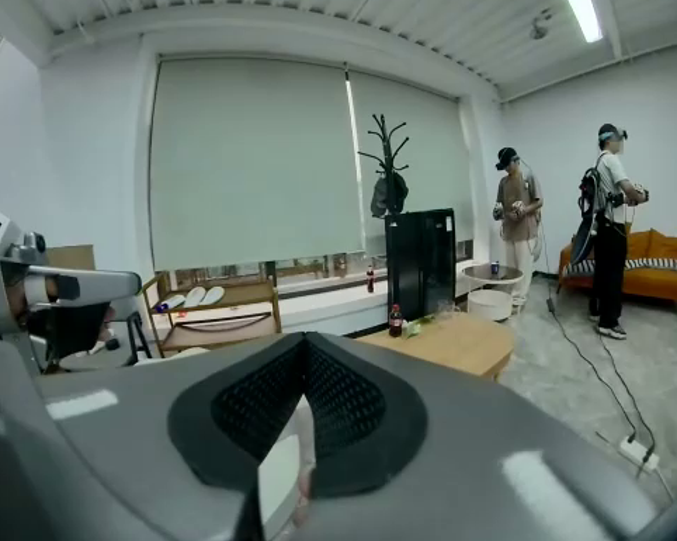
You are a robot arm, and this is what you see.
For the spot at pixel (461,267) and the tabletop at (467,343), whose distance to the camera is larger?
the spot at pixel (461,267)
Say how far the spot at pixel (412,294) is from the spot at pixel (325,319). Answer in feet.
around 2 feet
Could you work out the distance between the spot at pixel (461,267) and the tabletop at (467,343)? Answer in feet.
around 6 feet
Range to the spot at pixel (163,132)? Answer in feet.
around 3 feet
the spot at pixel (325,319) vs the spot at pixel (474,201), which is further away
the spot at pixel (474,201)
